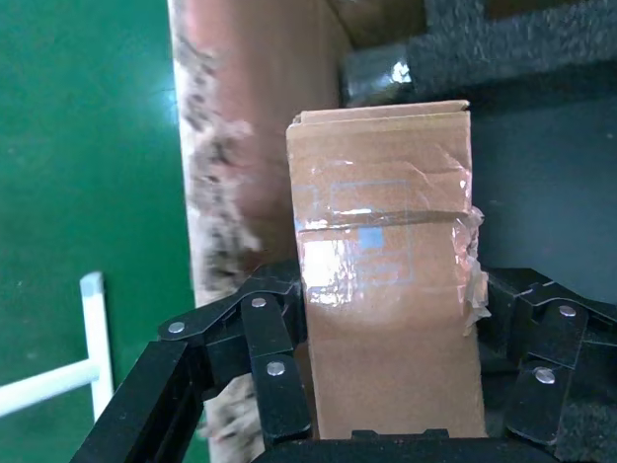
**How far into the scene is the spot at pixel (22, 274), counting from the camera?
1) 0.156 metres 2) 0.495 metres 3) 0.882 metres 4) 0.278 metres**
2) 0.495 metres

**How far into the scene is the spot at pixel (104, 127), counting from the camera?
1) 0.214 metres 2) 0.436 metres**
2) 0.436 metres

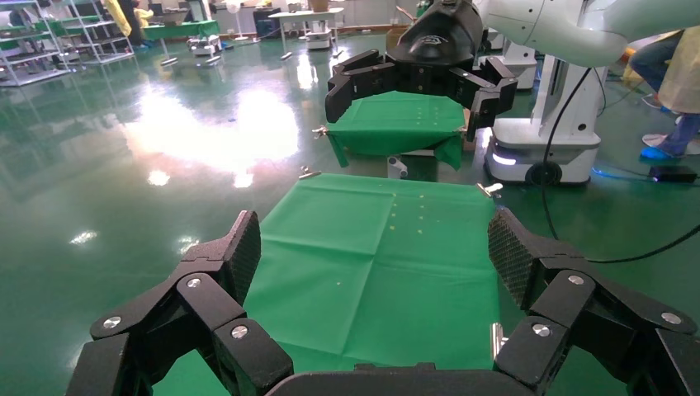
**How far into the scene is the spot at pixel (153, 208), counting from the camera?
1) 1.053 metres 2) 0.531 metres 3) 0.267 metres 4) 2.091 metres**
4) 2.091 metres

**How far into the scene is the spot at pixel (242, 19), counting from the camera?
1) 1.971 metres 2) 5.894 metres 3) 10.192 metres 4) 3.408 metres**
2) 5.894 metres

